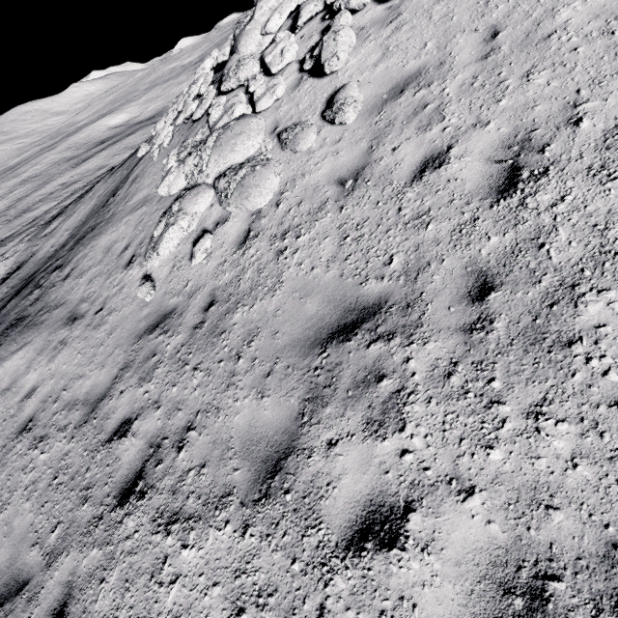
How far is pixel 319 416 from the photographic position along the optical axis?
127 inches

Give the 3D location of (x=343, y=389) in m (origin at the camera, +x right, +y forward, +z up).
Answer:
(0.36, 3.25, -0.85)

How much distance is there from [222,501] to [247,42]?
11.4m

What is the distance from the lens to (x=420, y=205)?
396 cm

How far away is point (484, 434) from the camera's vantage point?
247 cm

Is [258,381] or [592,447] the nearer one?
[592,447]

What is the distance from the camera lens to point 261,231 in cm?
558

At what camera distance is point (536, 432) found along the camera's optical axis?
7.62 ft

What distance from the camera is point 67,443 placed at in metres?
5.29

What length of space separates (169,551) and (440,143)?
592 centimetres

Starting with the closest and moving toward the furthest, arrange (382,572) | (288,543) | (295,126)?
1. (382,572)
2. (288,543)
3. (295,126)

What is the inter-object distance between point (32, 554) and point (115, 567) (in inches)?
75.0

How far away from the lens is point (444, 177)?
12.9ft

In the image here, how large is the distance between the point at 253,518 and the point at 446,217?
387 centimetres

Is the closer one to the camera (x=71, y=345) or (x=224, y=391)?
(x=224, y=391)

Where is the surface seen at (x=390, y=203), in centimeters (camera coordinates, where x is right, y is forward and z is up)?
(112, 424, 145)

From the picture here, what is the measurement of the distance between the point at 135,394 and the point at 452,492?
4.79 metres

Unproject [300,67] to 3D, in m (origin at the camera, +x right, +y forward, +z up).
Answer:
(-0.20, 7.43, 5.81)

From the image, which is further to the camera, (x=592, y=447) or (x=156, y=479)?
(x=156, y=479)

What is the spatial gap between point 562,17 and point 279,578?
284 inches

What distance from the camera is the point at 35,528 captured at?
4.56 metres

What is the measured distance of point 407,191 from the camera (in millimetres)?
4164

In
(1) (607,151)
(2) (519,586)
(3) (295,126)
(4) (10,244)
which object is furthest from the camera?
(4) (10,244)
